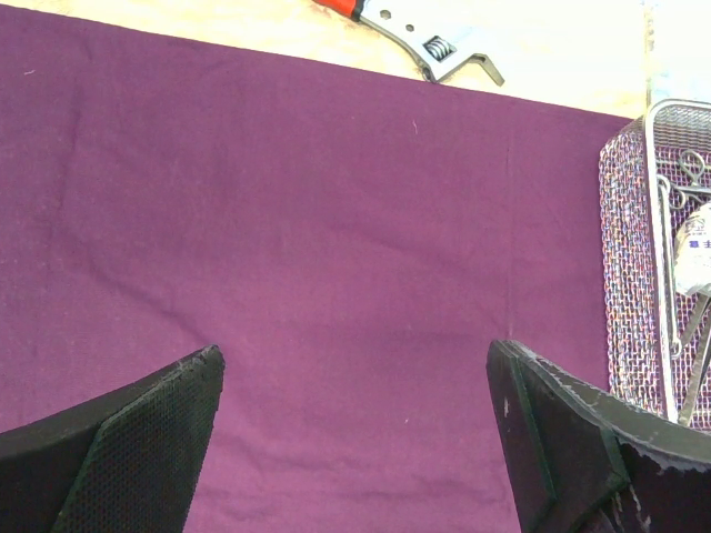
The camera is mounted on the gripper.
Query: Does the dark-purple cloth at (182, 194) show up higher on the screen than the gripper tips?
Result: yes
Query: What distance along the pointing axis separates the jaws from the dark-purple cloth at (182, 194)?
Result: about 16.8 cm
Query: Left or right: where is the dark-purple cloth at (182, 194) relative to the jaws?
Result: left
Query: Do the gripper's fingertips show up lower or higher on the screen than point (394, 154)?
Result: lower
